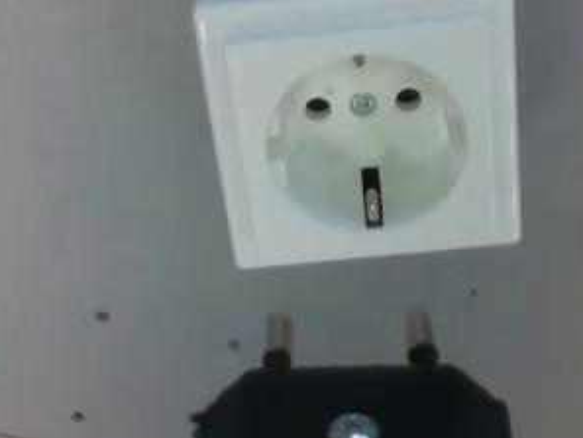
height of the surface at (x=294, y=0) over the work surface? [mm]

47 millimeters

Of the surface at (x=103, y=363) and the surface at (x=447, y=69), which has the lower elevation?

The surface at (x=103, y=363)

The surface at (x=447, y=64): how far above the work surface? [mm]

49 millimeters

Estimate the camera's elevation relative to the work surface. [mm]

253 millimeters

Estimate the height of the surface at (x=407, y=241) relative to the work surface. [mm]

50 millimeters

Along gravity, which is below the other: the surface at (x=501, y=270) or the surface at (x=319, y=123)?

The surface at (x=501, y=270)

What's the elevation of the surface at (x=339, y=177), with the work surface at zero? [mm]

39 millimeters

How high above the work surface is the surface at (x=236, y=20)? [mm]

49 millimeters

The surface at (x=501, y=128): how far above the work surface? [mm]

50 millimeters

